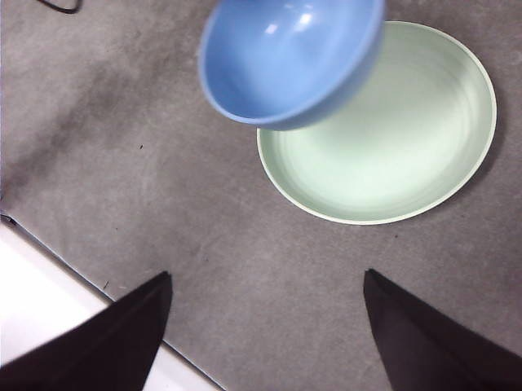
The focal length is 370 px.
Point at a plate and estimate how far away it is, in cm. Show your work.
Pixel: (404, 144)
Opposite edges: (301, 207), (477, 59)
Apparent size = sqrt((477 - 301)^2 + (207 - 59)^2) = 230 px
Actual size: about 18.9 cm
Distance from the camera = focal length * actual size / apparent size = 370 * 18.9 / 230 = 30.4 cm
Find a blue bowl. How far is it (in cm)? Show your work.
Pixel: (281, 61)
Opposite edges: (199, 64), (372, 64)
Apparent size = 372 - 199 = 173 px
Actual size: about 12.7 cm
Distance from the camera = focal length * actual size / apparent size = 370 * 12.7 / 173 = 27.2 cm
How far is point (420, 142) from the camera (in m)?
0.317
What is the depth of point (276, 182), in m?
0.332
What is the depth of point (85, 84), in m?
0.499
